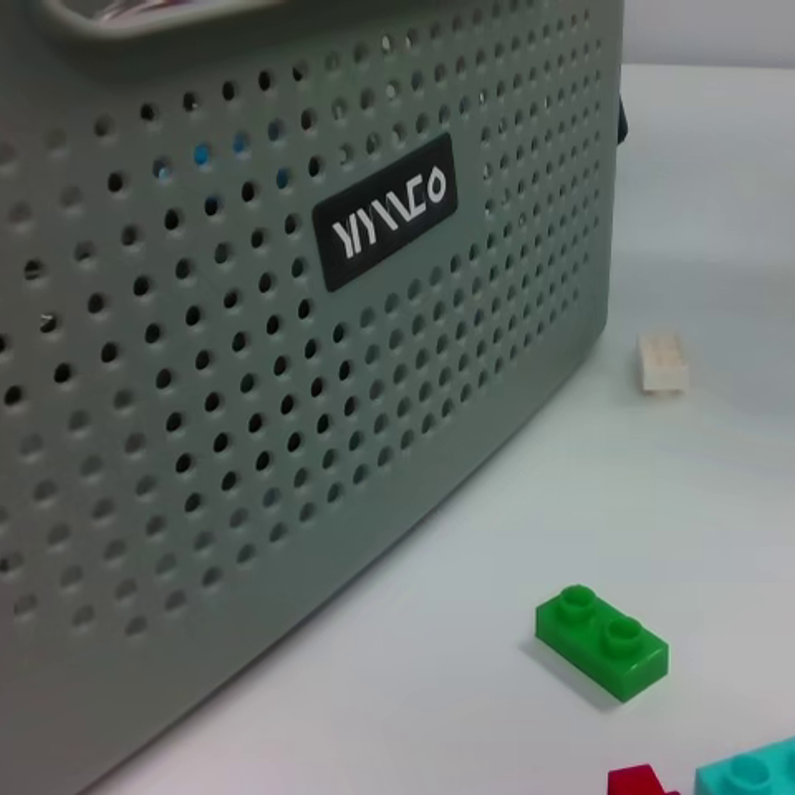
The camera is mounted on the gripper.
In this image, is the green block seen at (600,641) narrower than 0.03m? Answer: yes
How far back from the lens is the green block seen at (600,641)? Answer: 0.251m
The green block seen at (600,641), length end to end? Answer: 0.032m
